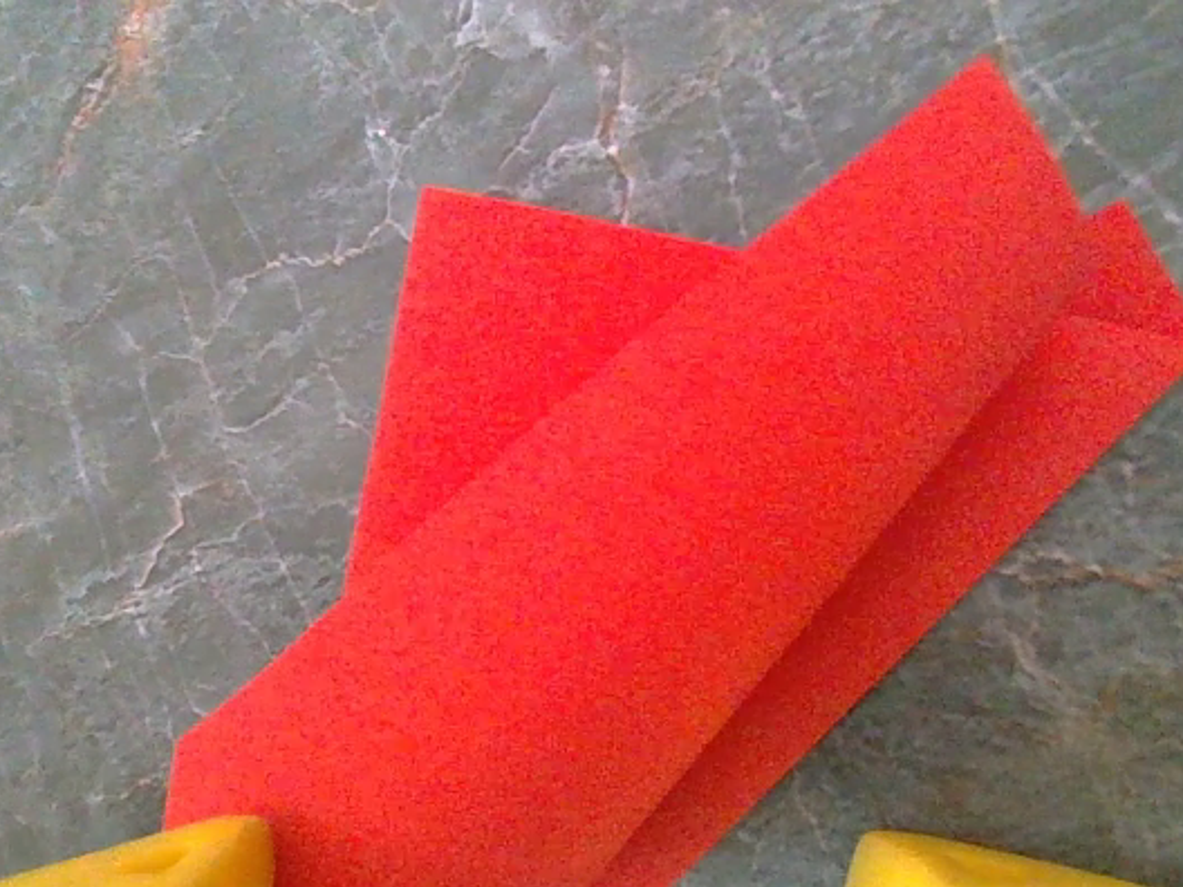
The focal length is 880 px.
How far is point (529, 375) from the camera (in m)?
0.096
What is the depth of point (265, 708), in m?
0.094
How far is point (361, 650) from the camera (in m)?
0.090
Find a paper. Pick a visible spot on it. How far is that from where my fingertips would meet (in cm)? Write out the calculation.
Where the fingertips would meet: pixel (572, 859), depth ≈ 9.3 cm
Paper: pixel (695, 583), depth ≈ 7.6 cm
Forward = object depth - fingertip depth = 7.6 - 9.3 = -1.7 cm
Right of the fingertips ≈ 1.1 cm
Down from the fingertips ≈ -3.1 cm
Straight-line distance = sqrt(forward^2 + right^2 + down^2) = sqrt((-1.7)^2 + 1.1^2 + (-3.1)^2) = 3.7 cm
